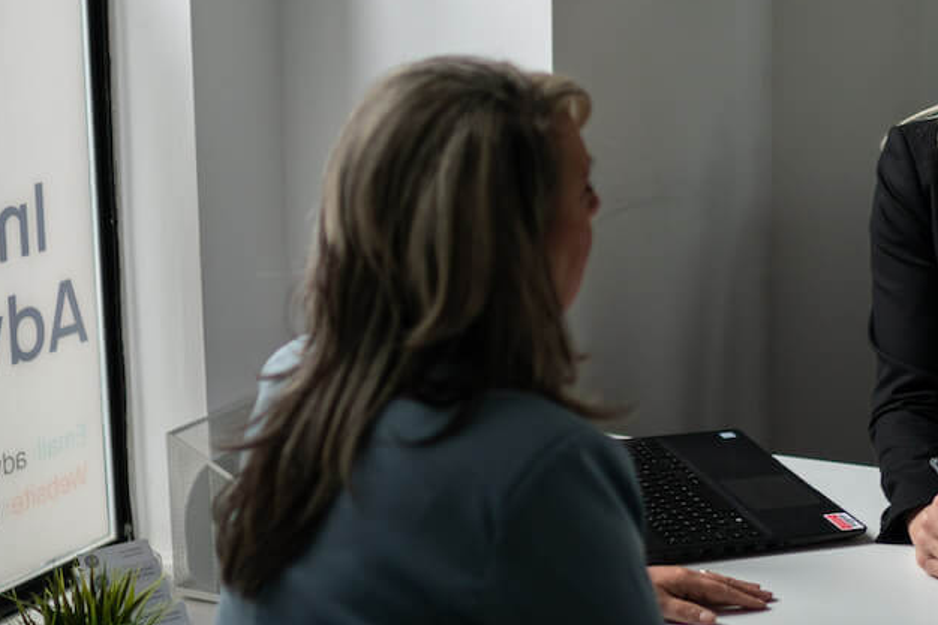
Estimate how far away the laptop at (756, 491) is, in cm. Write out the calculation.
Edges: (647, 545), (865, 525)
True size ≈ 26.3 cm
Apparent size = √((865 - 647)² + (545 - 525)²) = 219 px
Focal length ≈ 1790 px
Depth = focal length × true size / apparent size = 1790 × 26.3 / 219 = 215.0 cm
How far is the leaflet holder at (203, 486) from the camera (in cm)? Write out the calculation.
Edges: (233, 401), (197, 599)
True size ≈ 26.3 cm
Apparent size = √((233 - 197)² + (599 - 401)²) = 201 px
Depth = focal length × true size / apparent size = 1790 × 26.3 / 201 = 234.2 cm
